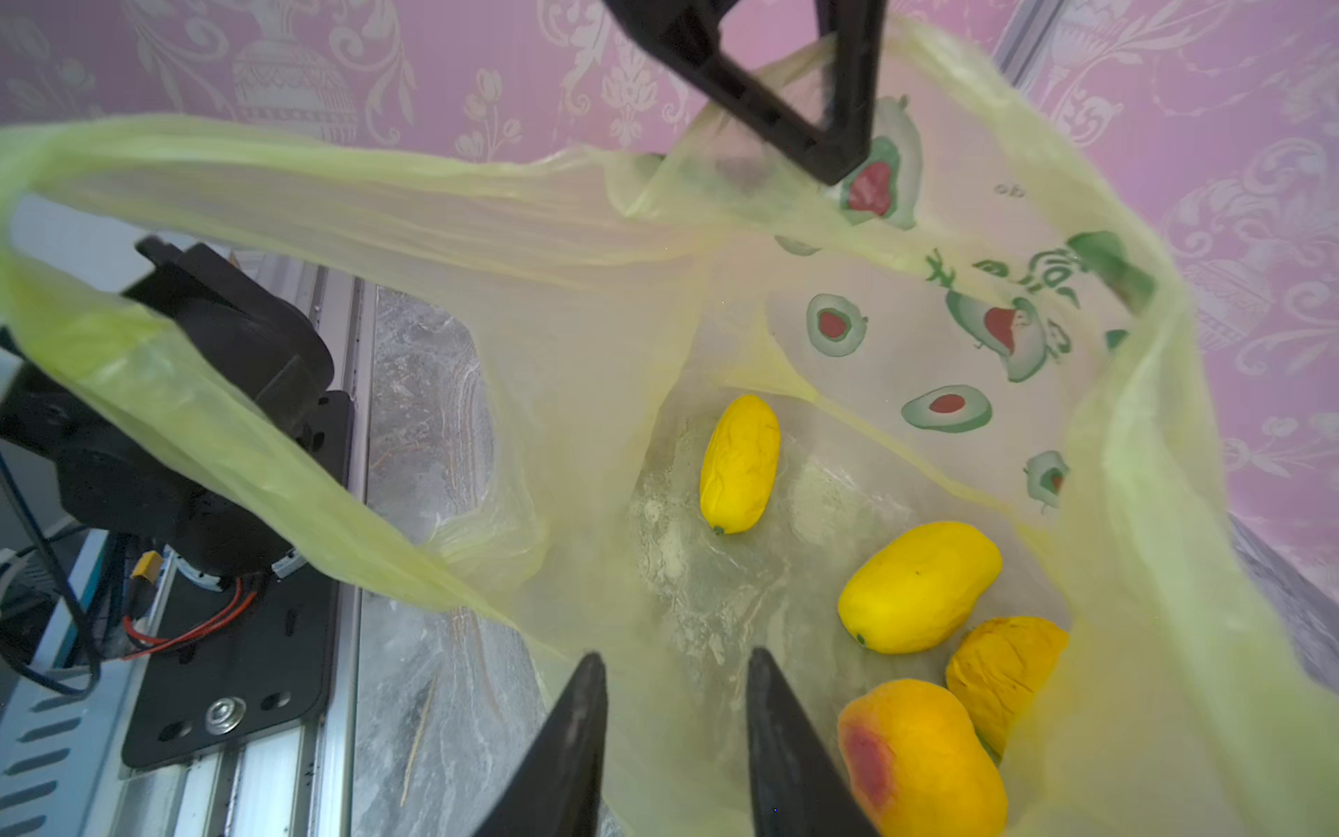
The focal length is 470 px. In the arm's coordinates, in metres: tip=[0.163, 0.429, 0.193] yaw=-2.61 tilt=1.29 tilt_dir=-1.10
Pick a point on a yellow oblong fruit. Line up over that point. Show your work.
Yellow oblong fruit: at (741, 457)
Going straight down, the gripper lands at: (598, 824)
Error right in the image ≈ 0.073 m
Error up in the image ≈ 0.169 m
Image right, in the arm's axes = (cos(yaw), sin(yaw)) = (cos(-2.61), sin(-2.61)) = (-0.862, -0.507)
Image up, in the arm's axes = (-sin(yaw), cos(yaw)) = (0.507, -0.862)
Move = error right · image right + error up · image up = 0.073 · (-0.862, -0.507) + 0.169 · (0.507, -0.862) = (0.023, -0.183) m
Goal = tip + move = (0.163, 0.429) + (0.023, -0.183) = (0.186, 0.246) m
Length of the move = √(0.023² + (-0.183)²) = 0.184 m
Lined up already (within 0.02 m)? 0.184 ≥ 0.02, so no
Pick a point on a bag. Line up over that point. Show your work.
Bag: at (978, 266)
Going straight down, the gripper lands at: (598, 824)
Error right in the image ≈ 0.101 m
Error up in the image ≈ 0.112 m
Image right, in the arm's axes = (cos(yaw), sin(yaw)) = (cos(-2.61), sin(-2.61)) = (-0.862, -0.507)
Image up, in the arm's axes = (-sin(yaw), cos(yaw)) = (0.507, -0.862)
Move = error right · image right + error up · image up = 0.101 · (-0.862, -0.507) + 0.112 · (0.507, -0.862) = (-0.030, -0.148) m
Goal = tip + move = (0.163, 0.429) + (-0.030, -0.148) = (0.133, 0.281) m
Length of the move = √((-0.030)² + (-0.148)²) = 0.151 m
Lined up already (within 0.02 m)? 0.151 ≥ 0.02, so no
